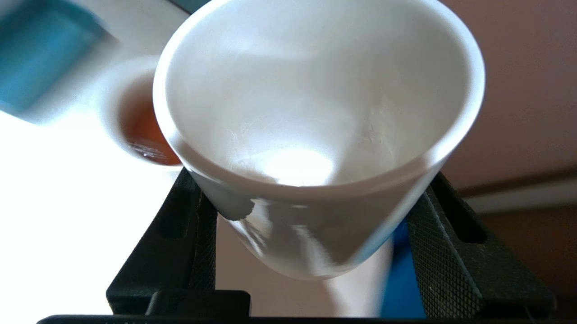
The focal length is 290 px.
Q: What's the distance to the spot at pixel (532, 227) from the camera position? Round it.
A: approximately 49 centimeters
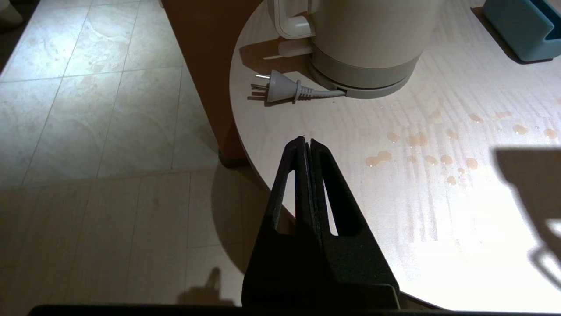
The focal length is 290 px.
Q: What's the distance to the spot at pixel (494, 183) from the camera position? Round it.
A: approximately 30 centimeters
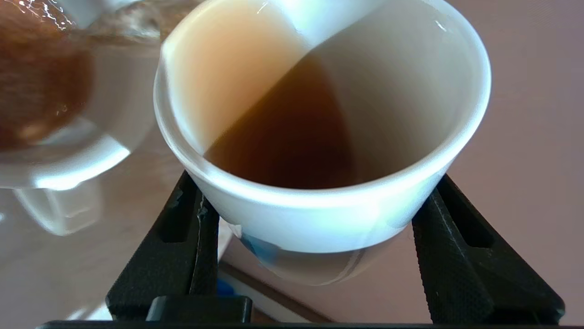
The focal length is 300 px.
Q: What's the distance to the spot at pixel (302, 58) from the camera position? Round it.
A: approximately 11 centimeters
